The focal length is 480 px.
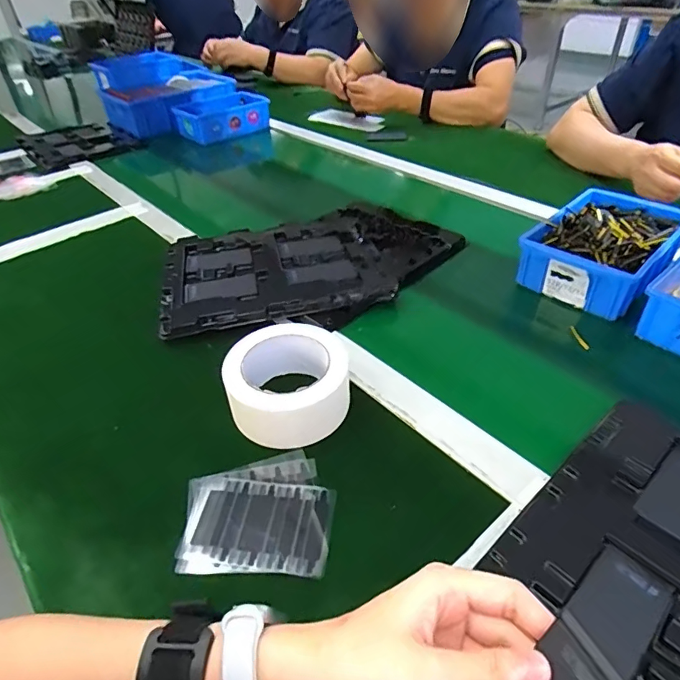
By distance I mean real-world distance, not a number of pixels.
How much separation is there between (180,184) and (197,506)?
1502 mm

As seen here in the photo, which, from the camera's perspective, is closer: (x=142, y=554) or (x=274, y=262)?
(x=142, y=554)

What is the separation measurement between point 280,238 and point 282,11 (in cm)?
153.9

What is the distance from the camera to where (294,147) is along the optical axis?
1796mm

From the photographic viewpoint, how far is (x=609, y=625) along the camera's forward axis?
28.9 cm

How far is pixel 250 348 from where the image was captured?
458 mm

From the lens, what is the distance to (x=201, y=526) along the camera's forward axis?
1.201ft

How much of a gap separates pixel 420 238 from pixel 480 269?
0.332 ft

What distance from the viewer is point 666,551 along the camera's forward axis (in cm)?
32.5

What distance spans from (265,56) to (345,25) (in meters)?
0.289

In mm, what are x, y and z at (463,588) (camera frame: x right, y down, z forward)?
(62, 125, 240)

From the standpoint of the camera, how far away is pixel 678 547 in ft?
1.071

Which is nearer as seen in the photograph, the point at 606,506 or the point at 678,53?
the point at 606,506

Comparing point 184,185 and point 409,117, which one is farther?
point 184,185

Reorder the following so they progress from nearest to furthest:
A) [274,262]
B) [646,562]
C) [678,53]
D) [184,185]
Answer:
[646,562]
[274,262]
[678,53]
[184,185]

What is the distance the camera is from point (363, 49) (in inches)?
57.09

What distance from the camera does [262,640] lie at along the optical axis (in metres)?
0.240

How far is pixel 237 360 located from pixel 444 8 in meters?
1.355

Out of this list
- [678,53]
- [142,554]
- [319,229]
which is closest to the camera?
[142,554]

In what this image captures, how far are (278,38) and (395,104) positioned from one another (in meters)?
0.907

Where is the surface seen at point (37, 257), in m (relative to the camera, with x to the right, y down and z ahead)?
(-0.469, -0.129, 0.739)

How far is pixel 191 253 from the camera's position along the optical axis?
662mm

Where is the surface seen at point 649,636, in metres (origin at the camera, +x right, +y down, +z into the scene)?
(0.184, 0.176, 0.283)
